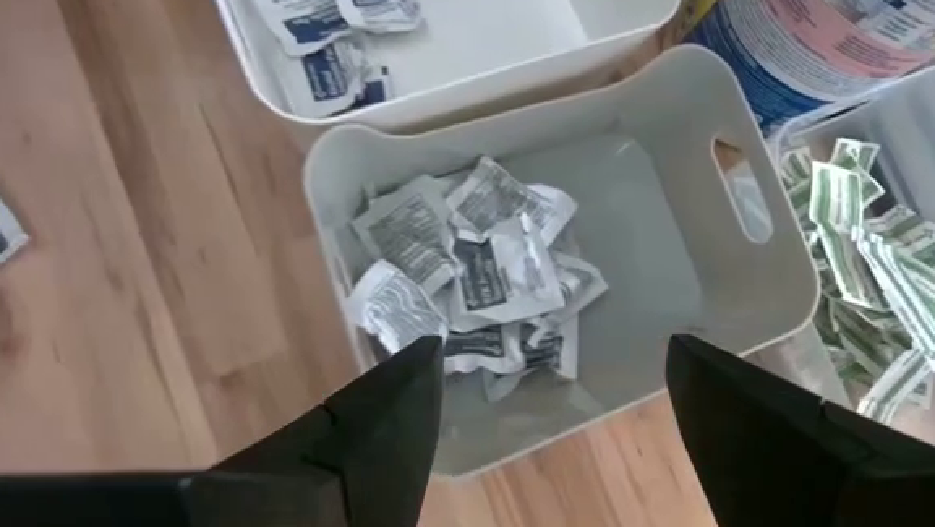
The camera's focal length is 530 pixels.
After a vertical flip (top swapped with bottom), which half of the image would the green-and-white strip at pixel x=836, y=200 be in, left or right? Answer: right
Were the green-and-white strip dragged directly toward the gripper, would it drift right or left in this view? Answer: left
